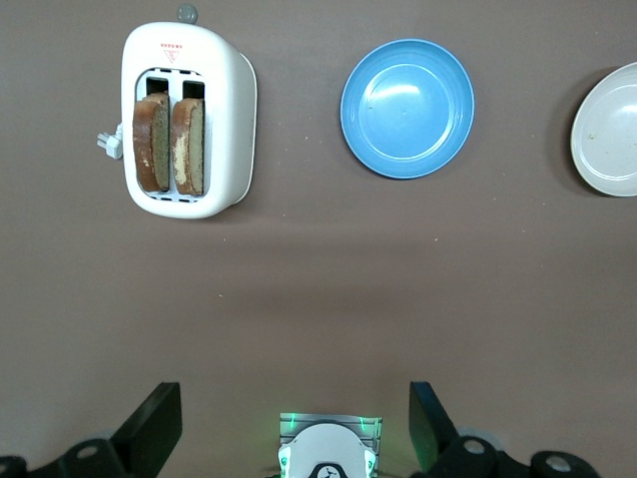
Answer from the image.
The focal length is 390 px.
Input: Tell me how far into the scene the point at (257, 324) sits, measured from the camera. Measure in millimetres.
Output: 691 mm
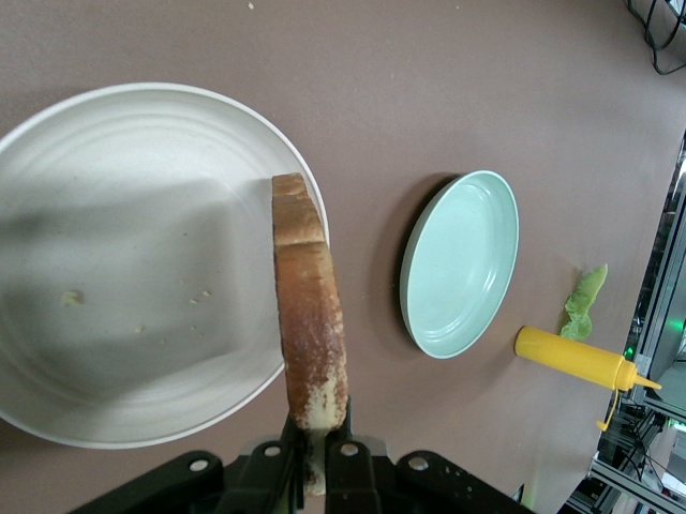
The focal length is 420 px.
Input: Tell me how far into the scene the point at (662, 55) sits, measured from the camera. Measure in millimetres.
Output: 794 mm
